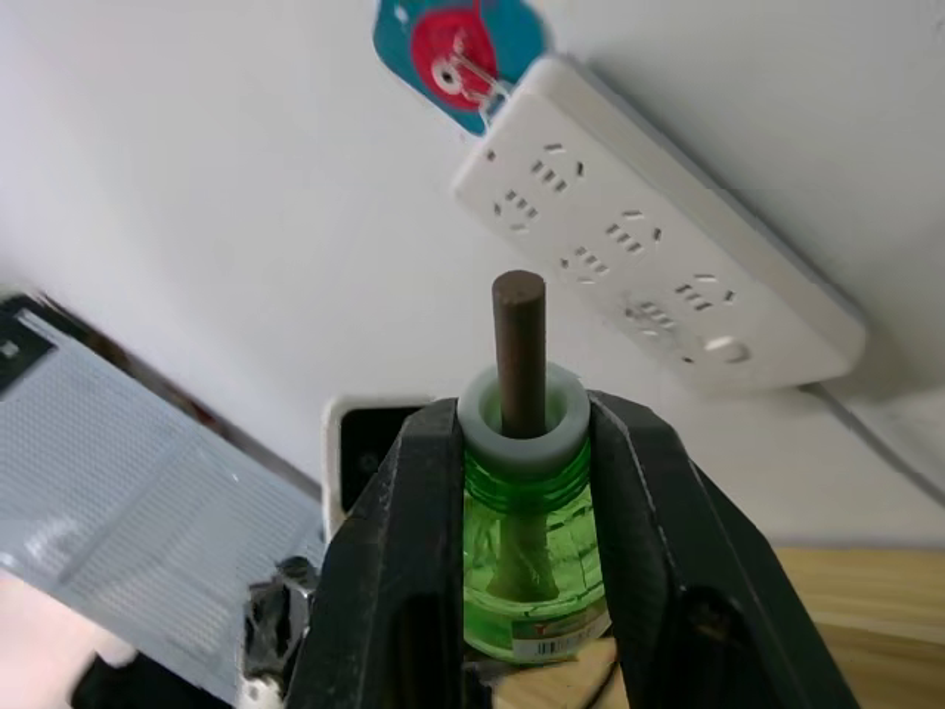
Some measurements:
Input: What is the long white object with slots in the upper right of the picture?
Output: It is a power strip with several sockets.
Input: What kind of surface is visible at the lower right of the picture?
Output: It is a light brown wooden surface.
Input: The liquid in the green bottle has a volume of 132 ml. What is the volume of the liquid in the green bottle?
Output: The liquid has a volume of 132 ml.
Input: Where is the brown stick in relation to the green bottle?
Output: The brown stick is standing in the neck of the green bottle, with its top poking out.
